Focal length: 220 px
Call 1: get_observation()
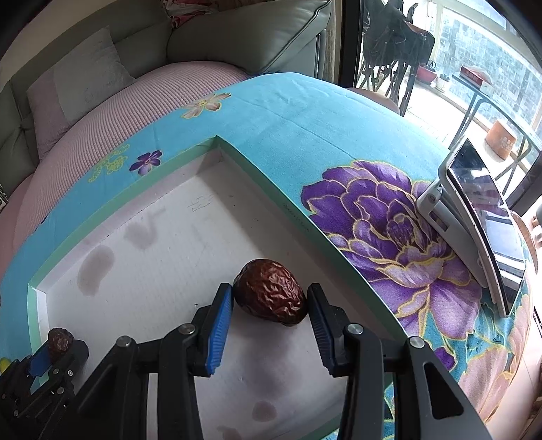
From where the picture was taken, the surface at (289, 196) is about eighteen centimetres away.
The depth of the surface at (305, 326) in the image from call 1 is twelve centimetres.
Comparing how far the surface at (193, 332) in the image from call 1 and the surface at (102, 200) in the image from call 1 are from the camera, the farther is the surface at (102, 200) in the image from call 1.
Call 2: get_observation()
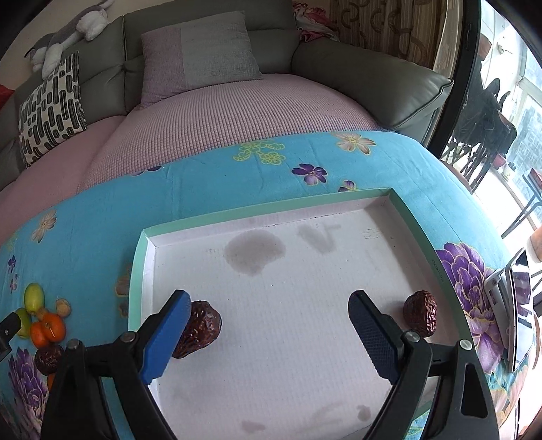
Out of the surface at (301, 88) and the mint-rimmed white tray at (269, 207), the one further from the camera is the surface at (301, 88).
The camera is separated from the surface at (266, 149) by thirty-three centimetres.
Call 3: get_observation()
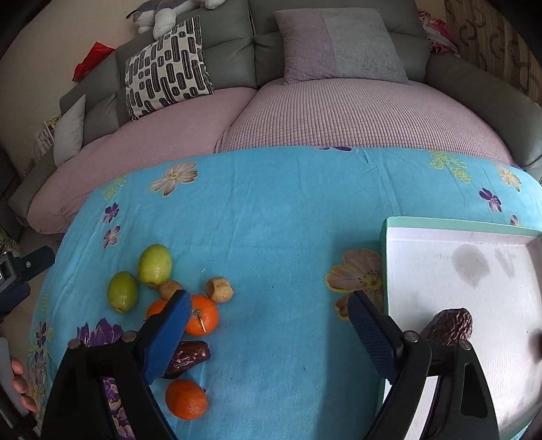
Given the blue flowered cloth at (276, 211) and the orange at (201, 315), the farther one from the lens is the blue flowered cloth.
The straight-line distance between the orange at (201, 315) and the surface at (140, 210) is twenty-two centimetres.
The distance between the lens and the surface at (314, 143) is thirty-five centimetres.
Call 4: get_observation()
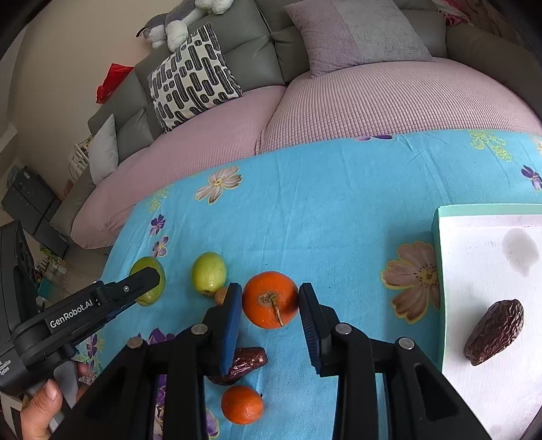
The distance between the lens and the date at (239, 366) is fourteen centimetres.
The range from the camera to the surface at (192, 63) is sixty-two centimetres.
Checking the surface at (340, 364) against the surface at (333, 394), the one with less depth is the surface at (340, 364).
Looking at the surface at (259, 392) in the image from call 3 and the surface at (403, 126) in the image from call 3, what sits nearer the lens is the surface at (259, 392) in the image from call 3.
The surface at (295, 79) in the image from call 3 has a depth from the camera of fifty-five centimetres.
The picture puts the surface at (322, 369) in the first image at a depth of eleven centimetres.
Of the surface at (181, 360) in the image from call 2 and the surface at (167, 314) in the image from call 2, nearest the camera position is the surface at (167, 314) in the image from call 2.
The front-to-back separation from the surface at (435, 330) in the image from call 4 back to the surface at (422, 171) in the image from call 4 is nine centimetres.
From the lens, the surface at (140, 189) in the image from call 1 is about seventeen centimetres away.
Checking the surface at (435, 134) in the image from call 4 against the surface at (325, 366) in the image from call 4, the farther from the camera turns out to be the surface at (435, 134) in the image from call 4.
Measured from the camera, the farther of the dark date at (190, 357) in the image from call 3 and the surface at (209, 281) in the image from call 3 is the surface at (209, 281) in the image from call 3.
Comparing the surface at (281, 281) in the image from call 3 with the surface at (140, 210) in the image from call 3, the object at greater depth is the surface at (140, 210) in the image from call 3.
